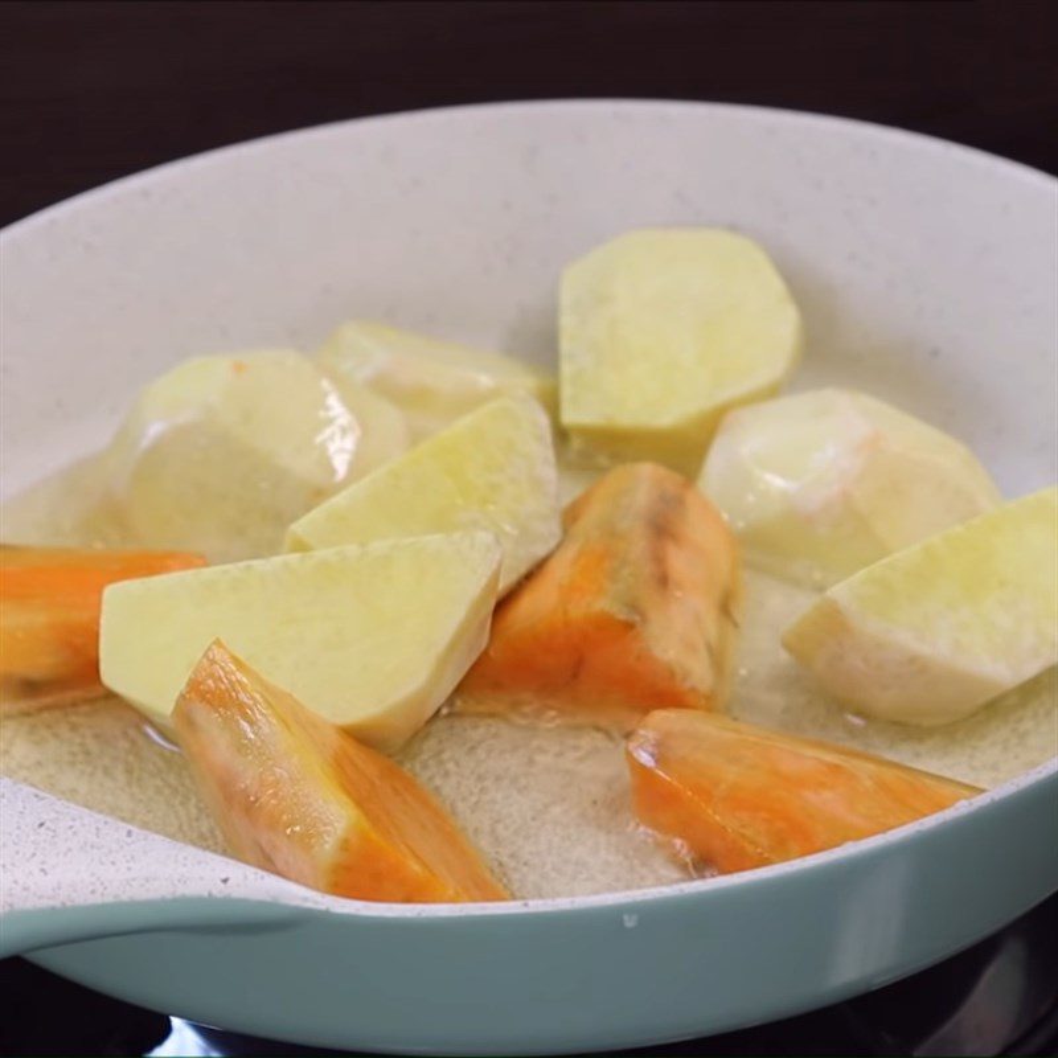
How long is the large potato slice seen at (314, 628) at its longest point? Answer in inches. 2.9
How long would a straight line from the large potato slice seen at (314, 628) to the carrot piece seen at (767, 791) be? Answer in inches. 3.7
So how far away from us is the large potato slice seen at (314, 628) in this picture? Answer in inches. 17.7
